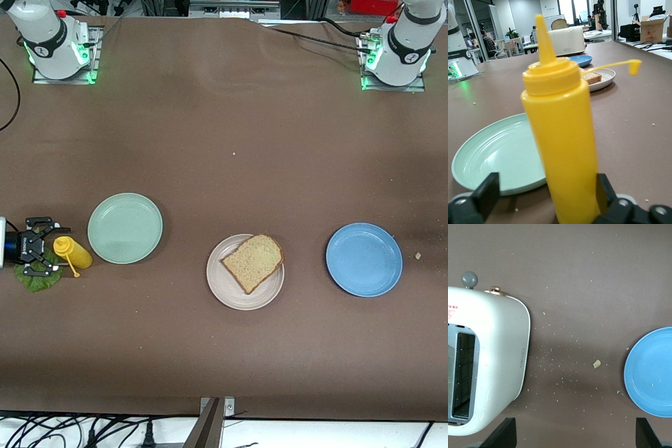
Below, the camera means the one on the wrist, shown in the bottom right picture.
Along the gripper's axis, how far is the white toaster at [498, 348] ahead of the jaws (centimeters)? 13.7
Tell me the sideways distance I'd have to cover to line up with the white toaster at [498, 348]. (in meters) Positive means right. -0.122
